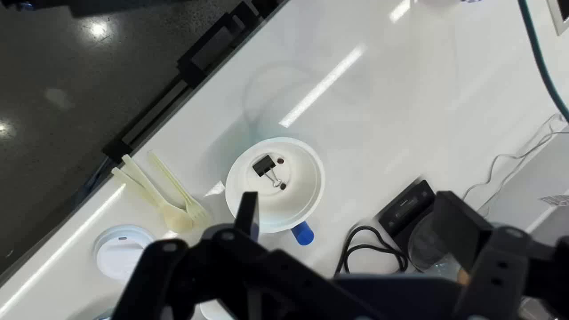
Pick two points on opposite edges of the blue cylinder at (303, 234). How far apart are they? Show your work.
True span ≈ 3.6 cm
Endpoints: (297, 225), (309, 243)
Apparent span = √((309 - 297)² + (243 - 225)²) = 22 px
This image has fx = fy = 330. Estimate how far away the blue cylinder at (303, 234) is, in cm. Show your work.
Distance = focal length · true span / apparent span = 330 · 3.6 / 22 = 54.0 cm
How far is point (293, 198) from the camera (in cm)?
54.4
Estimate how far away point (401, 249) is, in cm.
65.8
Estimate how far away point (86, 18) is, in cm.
111.2
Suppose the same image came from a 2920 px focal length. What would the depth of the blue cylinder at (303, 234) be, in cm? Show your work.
Distance = focal length · true span / apparent span = 2920 · 3.6 / 22 = 477.8 cm
